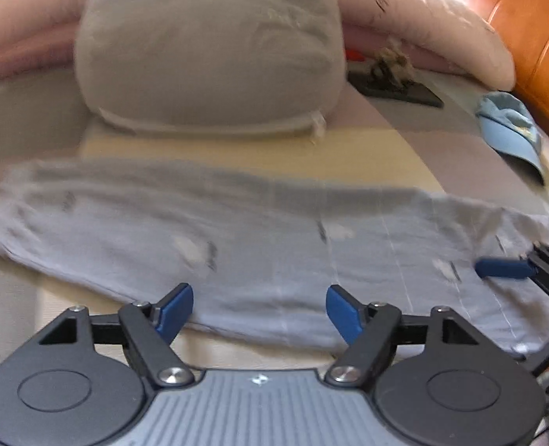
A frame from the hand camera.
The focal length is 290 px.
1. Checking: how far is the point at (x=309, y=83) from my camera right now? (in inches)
10.1 in.
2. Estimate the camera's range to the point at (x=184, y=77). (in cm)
22.6 cm.
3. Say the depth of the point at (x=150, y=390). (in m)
0.054 m.
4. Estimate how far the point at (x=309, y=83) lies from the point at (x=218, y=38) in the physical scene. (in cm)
9.7 cm.
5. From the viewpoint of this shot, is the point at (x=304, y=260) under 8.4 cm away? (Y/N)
N.
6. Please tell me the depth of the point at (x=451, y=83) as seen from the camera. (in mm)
535 mm.
